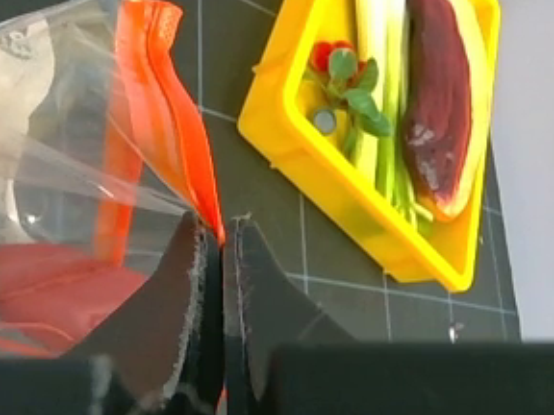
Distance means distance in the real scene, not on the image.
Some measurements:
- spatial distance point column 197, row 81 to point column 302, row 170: 4.0 inches
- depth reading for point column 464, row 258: 25.0 inches
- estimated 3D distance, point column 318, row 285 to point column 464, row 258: 5.4 inches
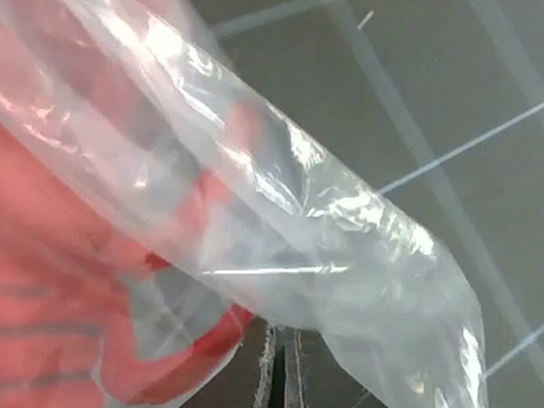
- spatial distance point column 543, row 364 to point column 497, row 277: 2.1 inches
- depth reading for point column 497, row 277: 12.9 inches
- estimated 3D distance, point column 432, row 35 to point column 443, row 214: 4.3 inches
